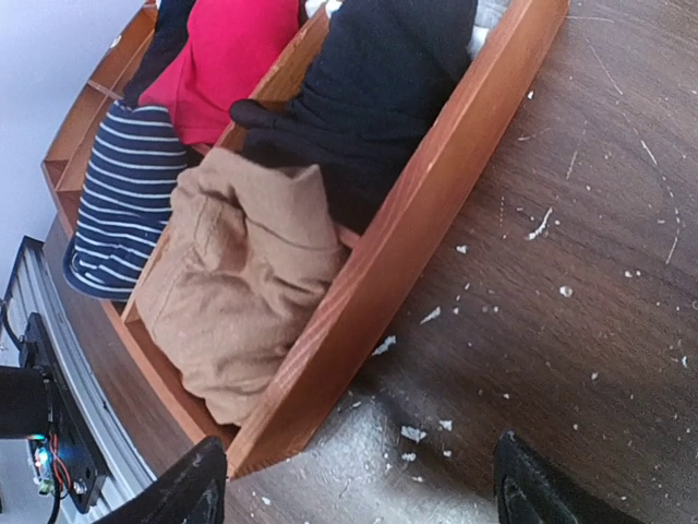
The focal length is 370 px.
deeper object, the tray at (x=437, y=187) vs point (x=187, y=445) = point (x=187, y=445)
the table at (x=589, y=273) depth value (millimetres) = 123
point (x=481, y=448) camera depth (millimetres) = 123
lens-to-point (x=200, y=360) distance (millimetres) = 117
